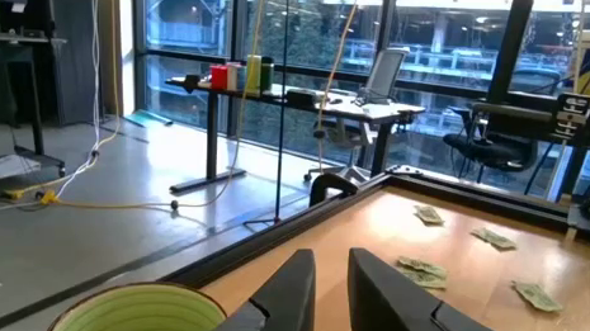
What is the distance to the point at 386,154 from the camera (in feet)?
7.628

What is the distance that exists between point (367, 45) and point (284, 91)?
4.129 feet

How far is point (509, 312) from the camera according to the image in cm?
43.0

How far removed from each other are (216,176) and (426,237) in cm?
258.4

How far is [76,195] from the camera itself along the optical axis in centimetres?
254.6

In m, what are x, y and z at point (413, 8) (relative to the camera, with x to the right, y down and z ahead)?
(0.830, -1.107, 3.010)

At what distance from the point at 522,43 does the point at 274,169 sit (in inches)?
76.50

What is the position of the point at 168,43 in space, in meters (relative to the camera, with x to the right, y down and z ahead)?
(-1.307, -1.245, 4.265)

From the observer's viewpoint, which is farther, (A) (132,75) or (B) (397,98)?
(A) (132,75)

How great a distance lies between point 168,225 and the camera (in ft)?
7.602

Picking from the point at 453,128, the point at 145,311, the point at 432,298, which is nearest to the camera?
the point at 432,298

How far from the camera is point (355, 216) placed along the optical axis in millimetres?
642

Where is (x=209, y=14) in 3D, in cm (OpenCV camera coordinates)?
(-80.6, -141.7, 394.7)

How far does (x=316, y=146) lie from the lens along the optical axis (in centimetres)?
357.4

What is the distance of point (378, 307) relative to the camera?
0.076 meters

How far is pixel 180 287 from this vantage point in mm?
224

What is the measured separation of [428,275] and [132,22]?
456.8 centimetres

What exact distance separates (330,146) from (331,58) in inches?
27.76

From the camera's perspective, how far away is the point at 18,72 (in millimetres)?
3257

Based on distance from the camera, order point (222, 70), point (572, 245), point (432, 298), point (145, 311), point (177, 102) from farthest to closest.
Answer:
1. point (177, 102)
2. point (222, 70)
3. point (572, 245)
4. point (145, 311)
5. point (432, 298)

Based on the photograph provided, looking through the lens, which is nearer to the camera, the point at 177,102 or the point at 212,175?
the point at 212,175

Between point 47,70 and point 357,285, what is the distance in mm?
4134
